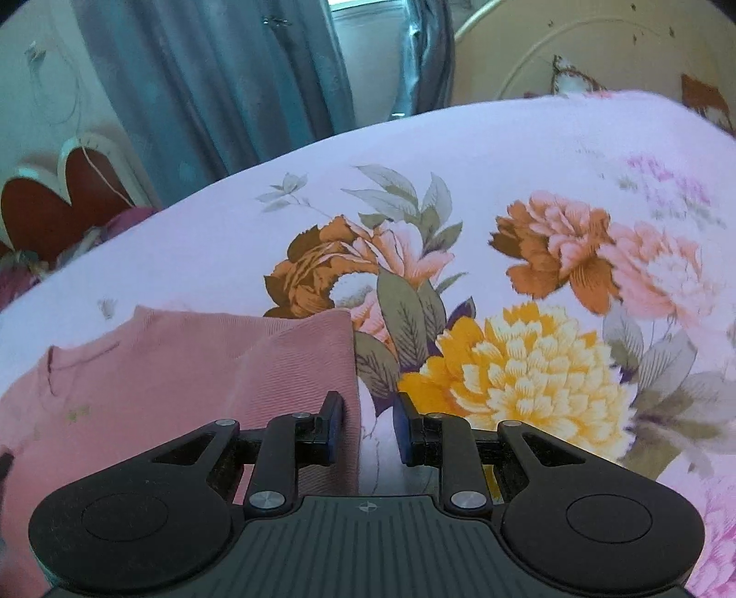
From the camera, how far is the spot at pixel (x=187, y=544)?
Approximately 0.041 m.

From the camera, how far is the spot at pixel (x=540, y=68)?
Approximately 0.882 m.

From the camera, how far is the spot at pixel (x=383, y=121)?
Approximately 1.072 m.

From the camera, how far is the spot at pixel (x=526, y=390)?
Approximately 0.146 m.

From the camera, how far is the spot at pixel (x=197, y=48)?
Approximately 0.757 m.

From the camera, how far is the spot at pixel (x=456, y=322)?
Approximately 0.181 m.

